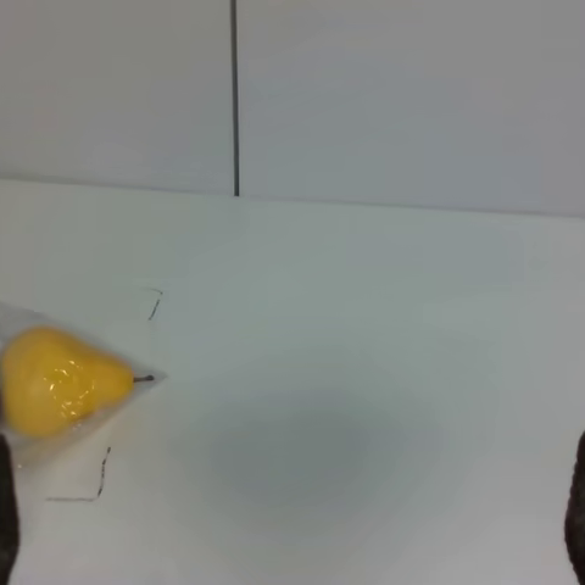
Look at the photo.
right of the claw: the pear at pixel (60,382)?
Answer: No
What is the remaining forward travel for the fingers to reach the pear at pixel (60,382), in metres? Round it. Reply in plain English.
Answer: Along the tool axis, the pear at pixel (60,382) sits beyond the tool tip by 0.35 metres.
